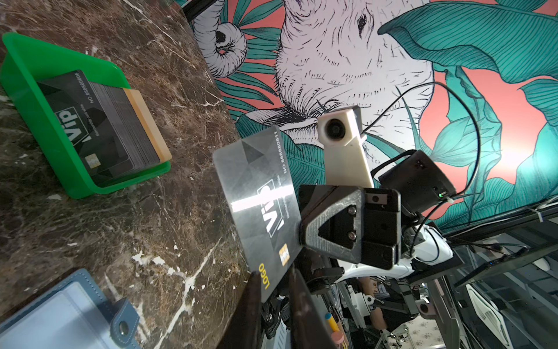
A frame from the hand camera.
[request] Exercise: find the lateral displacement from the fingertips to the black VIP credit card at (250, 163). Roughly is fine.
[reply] Left: 1 cm.
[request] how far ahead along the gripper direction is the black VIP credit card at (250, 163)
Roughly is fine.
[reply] 4 cm.
